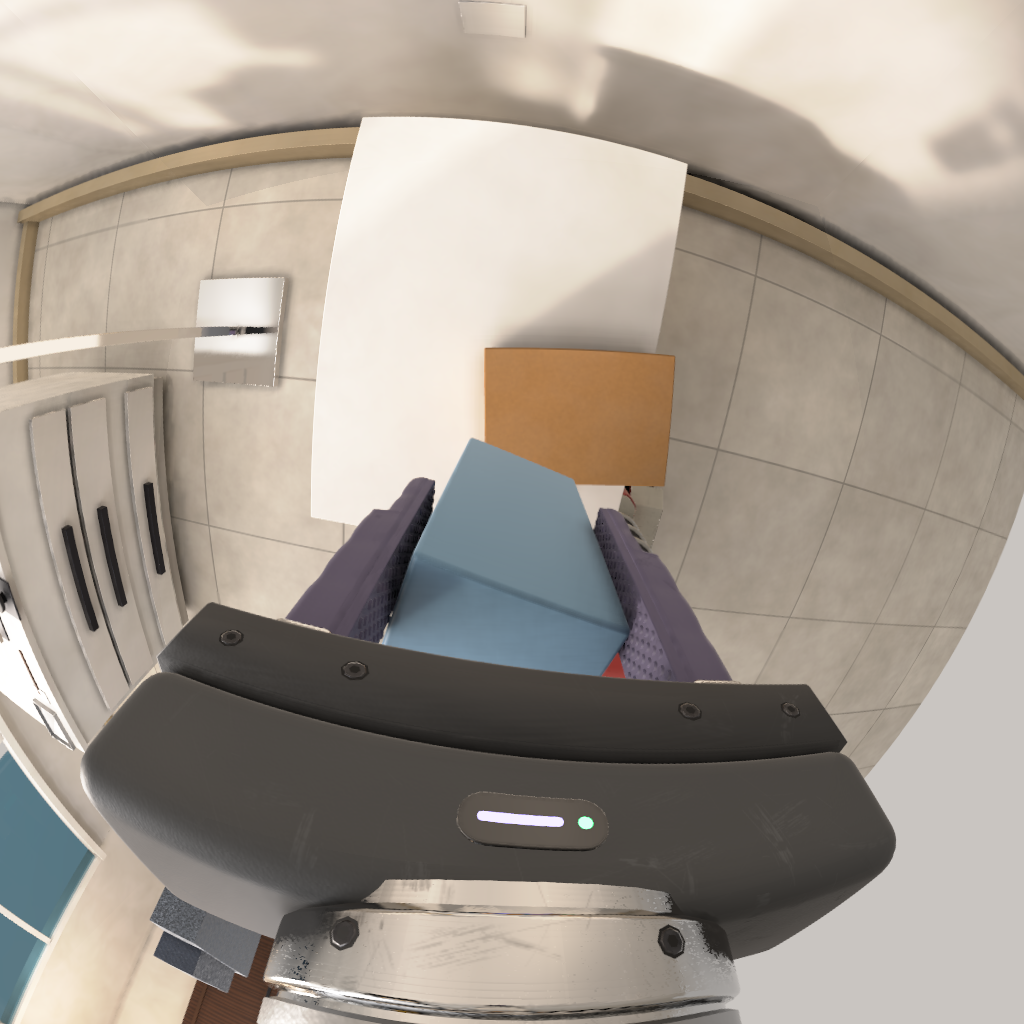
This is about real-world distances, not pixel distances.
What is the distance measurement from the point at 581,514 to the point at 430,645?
111 mm

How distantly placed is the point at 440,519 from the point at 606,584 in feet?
0.203

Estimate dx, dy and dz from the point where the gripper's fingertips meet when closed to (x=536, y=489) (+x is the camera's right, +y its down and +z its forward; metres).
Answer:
(0.011, -0.014, 0.017)

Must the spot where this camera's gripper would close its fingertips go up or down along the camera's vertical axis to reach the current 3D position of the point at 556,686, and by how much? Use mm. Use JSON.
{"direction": "down", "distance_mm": 28}

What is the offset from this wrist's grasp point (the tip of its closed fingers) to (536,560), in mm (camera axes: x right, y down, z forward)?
(7, 14, -58)

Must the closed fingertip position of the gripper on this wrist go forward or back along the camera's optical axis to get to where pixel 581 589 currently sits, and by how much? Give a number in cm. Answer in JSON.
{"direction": "back", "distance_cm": 6.4}

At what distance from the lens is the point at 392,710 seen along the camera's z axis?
0.062 m

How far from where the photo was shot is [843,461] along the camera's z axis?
137.8 centimetres

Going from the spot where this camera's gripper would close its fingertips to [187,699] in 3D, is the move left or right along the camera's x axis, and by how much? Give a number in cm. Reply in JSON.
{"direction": "left", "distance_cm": 4.9}

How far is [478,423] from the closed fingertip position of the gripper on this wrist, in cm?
44.3

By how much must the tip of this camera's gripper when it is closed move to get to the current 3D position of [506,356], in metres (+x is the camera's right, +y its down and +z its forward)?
(-0.007, -0.175, 0.274)

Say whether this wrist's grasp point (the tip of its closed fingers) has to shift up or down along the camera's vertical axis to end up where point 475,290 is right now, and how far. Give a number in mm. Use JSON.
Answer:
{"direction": "up", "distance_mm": 303}

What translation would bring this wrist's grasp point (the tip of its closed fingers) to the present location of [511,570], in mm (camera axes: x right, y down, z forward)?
(-1, 15, -72)

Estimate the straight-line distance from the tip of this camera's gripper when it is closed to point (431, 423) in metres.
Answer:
0.456

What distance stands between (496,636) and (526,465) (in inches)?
5.70

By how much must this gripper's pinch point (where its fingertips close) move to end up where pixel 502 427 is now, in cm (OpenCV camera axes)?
(-1.2, -9.9, 30.3)

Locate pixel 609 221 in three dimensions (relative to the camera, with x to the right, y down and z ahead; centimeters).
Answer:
(13.4, -39.8, 52.2)

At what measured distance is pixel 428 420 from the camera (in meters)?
0.629

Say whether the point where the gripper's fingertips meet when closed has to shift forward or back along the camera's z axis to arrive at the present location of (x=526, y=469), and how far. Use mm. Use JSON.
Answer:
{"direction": "forward", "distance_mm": 45}

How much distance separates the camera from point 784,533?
1485 mm
